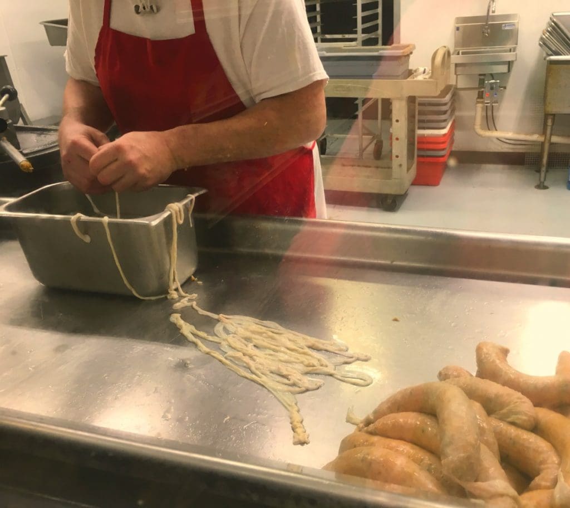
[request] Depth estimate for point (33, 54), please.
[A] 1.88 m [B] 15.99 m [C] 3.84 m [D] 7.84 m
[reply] C
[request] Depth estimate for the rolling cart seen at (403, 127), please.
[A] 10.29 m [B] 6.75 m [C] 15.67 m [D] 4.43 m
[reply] D
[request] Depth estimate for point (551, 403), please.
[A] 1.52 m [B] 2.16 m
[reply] B
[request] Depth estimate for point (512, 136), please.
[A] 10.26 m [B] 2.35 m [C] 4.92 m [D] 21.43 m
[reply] C
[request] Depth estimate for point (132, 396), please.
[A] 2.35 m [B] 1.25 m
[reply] A
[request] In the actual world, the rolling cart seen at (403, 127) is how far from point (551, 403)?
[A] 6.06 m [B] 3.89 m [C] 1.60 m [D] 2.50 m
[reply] D
